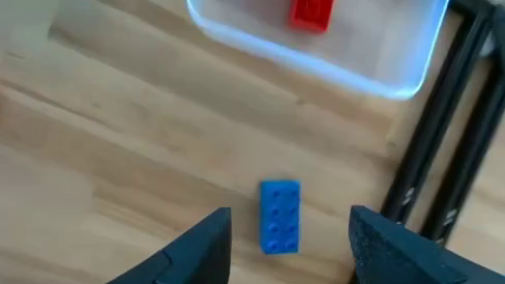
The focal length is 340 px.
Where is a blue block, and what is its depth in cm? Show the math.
Position in the image: (280, 192)
Opposite edges: (280, 180), (280, 253)
Span in pixels = 253 − 180 = 73 px
Actual span ≈ 6.6 cm
Depth = focal length × actual span ÷ span in pixels = 340 × 6.6 ÷ 73 = 30.7 cm
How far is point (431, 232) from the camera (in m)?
0.342
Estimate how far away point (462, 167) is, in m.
0.342
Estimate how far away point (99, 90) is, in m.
0.275
